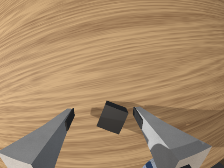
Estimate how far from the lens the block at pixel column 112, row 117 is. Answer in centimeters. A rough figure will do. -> 12 cm
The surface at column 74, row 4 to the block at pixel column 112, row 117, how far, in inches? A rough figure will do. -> 7 in
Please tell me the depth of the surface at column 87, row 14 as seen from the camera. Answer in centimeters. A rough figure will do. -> 15 cm
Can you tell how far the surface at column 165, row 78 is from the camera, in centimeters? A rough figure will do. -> 15 cm
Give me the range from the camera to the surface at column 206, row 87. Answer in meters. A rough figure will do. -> 0.15 m
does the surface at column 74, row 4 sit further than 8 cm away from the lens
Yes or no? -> Yes
